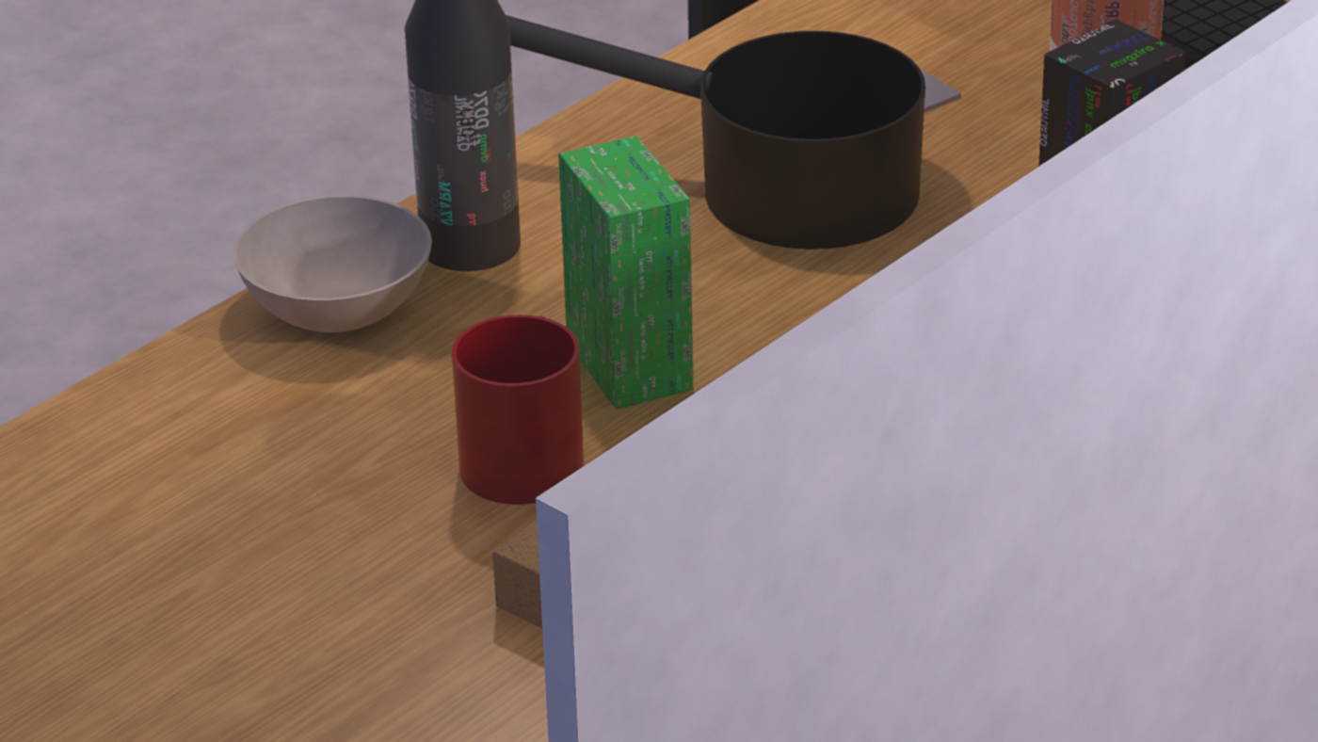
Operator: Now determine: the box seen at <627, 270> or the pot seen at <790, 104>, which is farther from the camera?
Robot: The pot
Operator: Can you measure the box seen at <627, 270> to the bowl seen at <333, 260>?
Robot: 1.0 feet
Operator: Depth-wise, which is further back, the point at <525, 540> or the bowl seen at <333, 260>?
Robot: The bowl seen at <333, 260>
